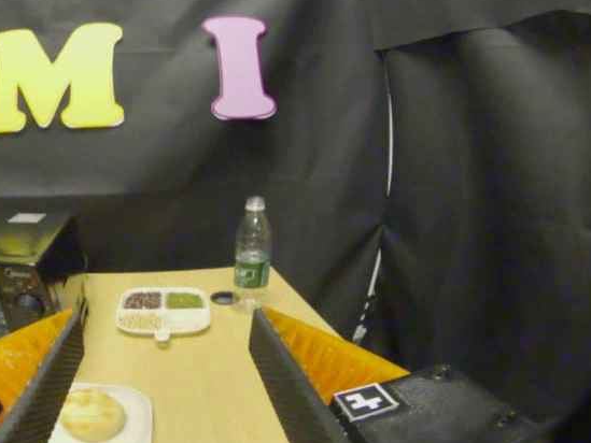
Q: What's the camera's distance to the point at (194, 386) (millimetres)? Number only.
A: 393
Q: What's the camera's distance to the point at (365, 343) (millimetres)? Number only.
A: 1058
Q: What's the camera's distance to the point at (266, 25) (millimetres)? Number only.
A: 780
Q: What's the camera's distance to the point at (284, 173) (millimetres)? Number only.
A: 880
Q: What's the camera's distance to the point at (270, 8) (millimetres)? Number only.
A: 775
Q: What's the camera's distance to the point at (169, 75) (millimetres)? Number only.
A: 709
